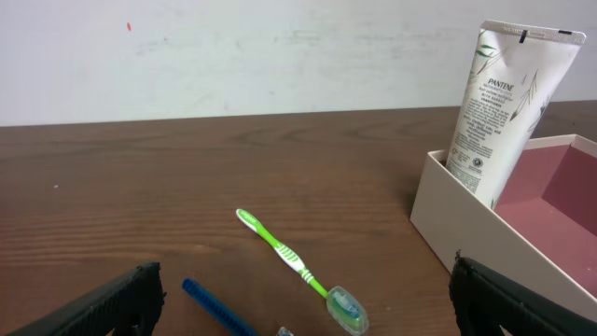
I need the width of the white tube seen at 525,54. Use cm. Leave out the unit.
5.9

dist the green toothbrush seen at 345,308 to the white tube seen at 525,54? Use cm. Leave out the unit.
22.5

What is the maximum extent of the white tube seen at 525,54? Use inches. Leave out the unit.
4.8

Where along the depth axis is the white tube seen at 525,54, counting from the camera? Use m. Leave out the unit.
0.207

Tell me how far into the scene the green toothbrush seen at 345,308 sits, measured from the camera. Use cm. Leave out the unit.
23.6

